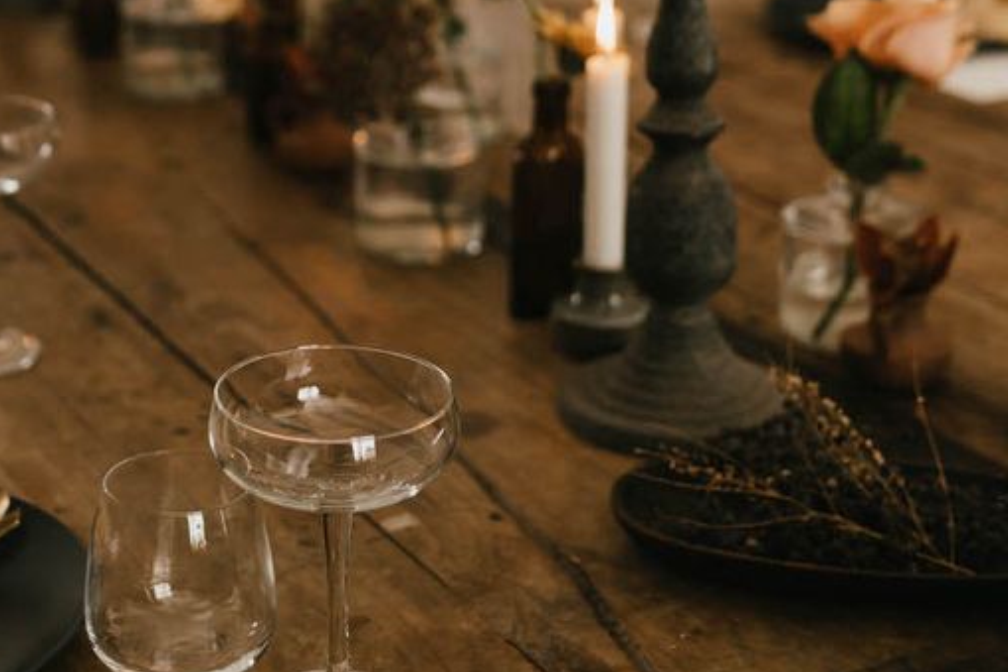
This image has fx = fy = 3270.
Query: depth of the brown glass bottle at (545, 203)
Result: 1.75m or so.
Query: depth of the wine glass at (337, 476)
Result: 1.32m or so.
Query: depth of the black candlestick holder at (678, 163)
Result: 1.57m or so.
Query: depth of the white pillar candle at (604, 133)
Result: 1.66m or so.
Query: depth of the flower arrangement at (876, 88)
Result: 1.69m or so.
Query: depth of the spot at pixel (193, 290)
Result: 1.82m or so.
